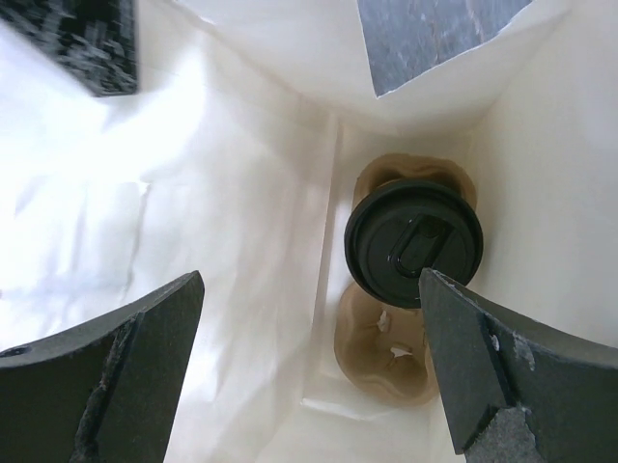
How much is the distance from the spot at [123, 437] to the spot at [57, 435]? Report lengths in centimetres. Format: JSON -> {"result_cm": 2.4}
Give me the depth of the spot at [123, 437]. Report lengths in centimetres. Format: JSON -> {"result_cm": 8.8}
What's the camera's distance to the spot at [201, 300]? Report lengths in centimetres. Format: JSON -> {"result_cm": 14.7}
